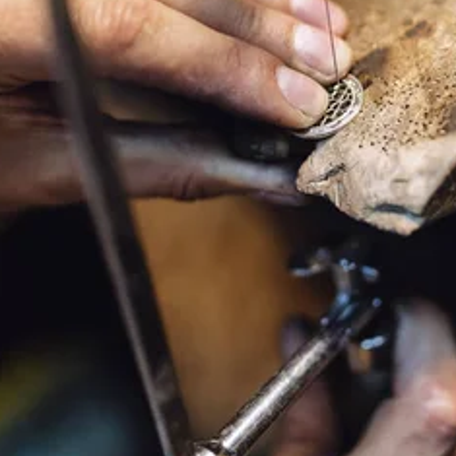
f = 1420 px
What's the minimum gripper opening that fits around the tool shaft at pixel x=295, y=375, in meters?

0.007

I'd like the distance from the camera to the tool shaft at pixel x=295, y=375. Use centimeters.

35.1

